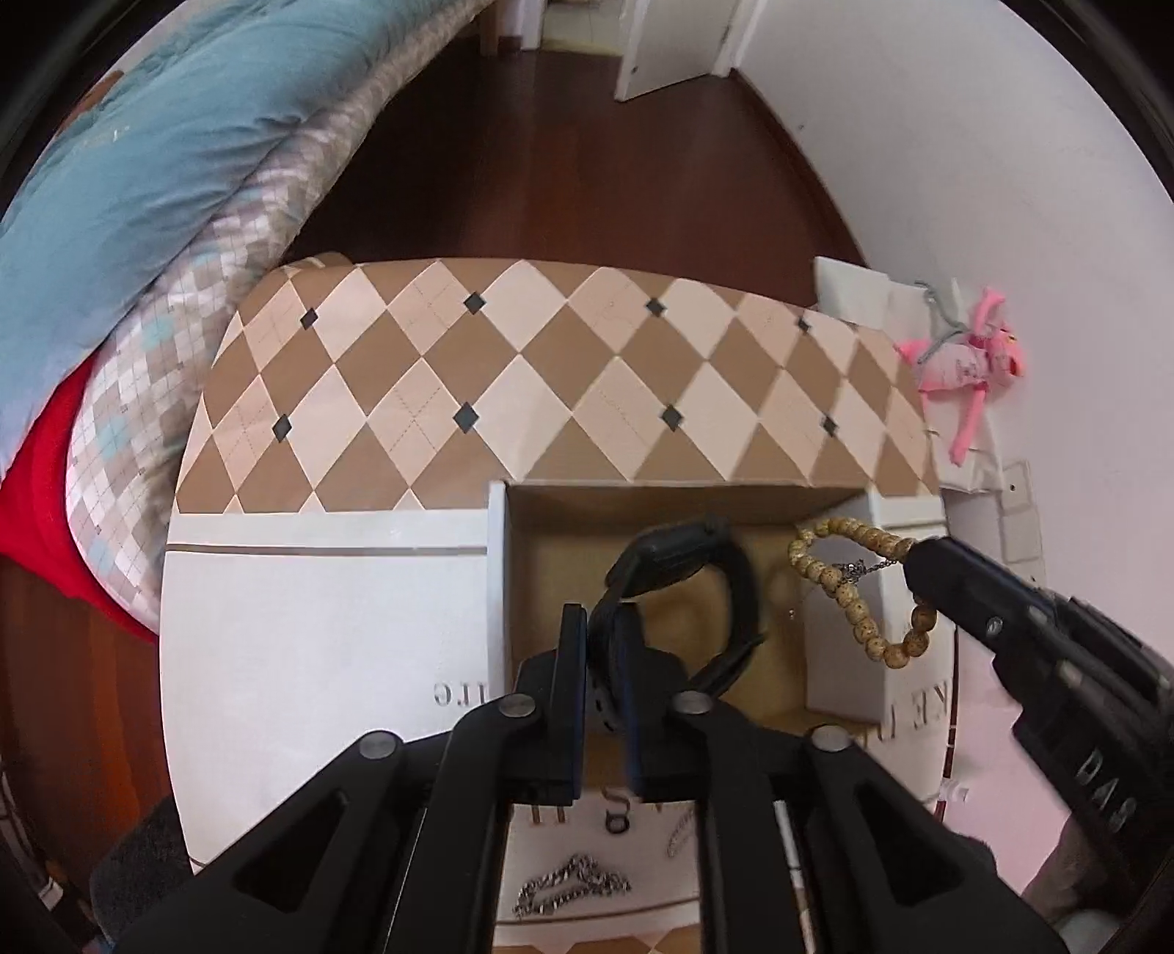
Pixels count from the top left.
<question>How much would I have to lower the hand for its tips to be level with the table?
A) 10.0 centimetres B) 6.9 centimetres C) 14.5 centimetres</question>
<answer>A)</answer>
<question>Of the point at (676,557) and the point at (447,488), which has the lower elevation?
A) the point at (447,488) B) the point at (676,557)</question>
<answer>A)</answer>
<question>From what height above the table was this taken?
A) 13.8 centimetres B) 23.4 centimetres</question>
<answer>B)</answer>
